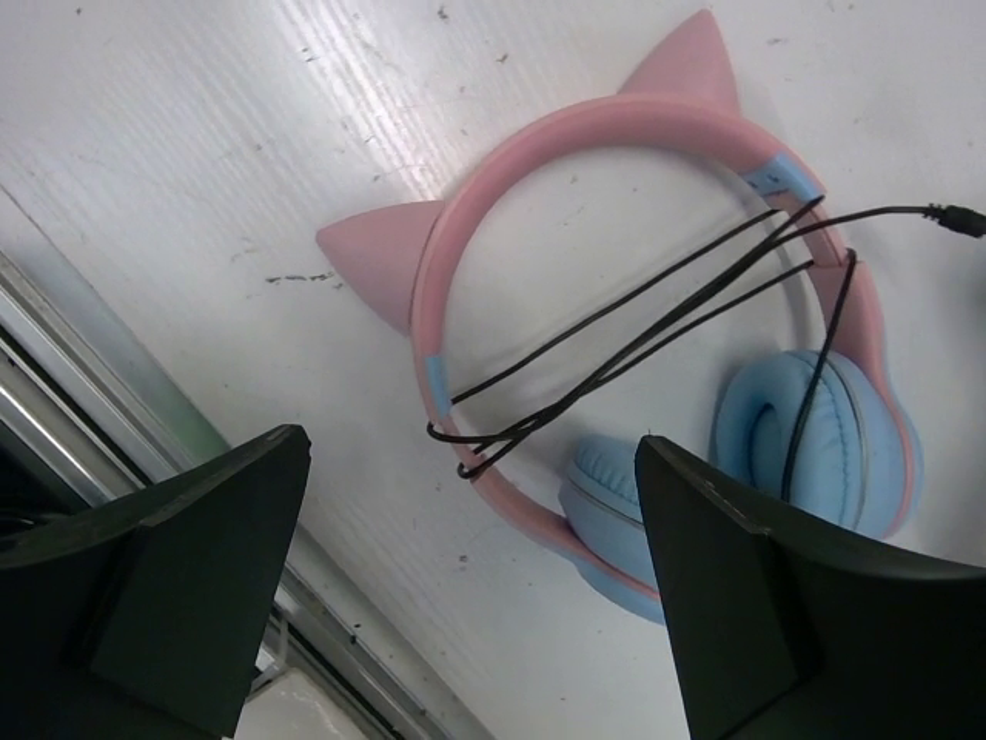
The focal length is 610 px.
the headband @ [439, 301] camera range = 22 cm
